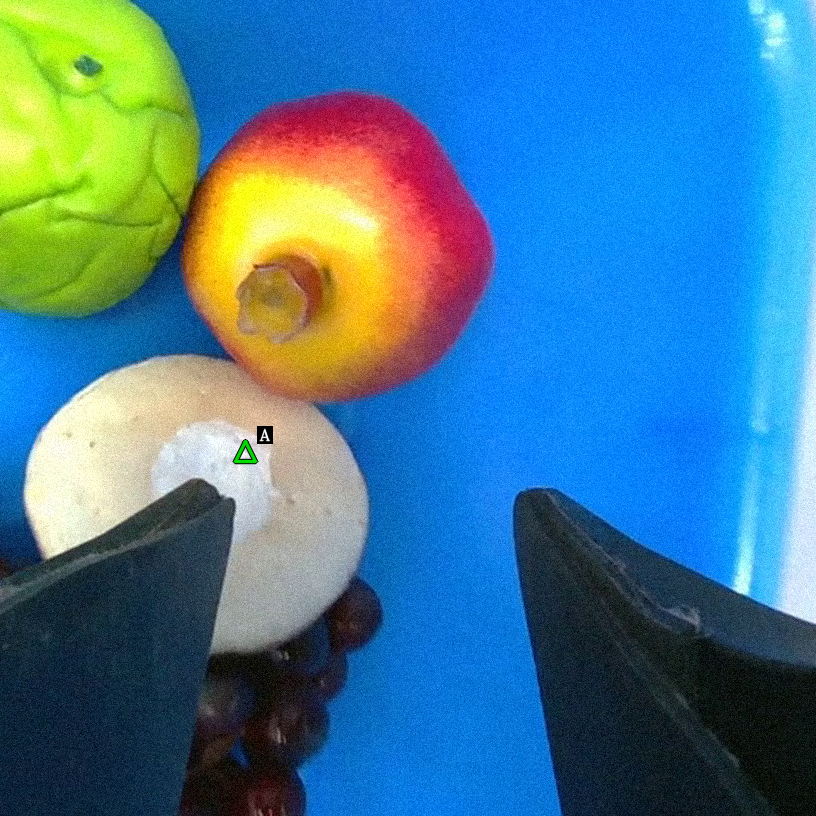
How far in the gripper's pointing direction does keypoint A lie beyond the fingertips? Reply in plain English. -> Around 0.020 m to go.
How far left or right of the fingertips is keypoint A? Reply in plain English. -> Maybe 0.029 m left.
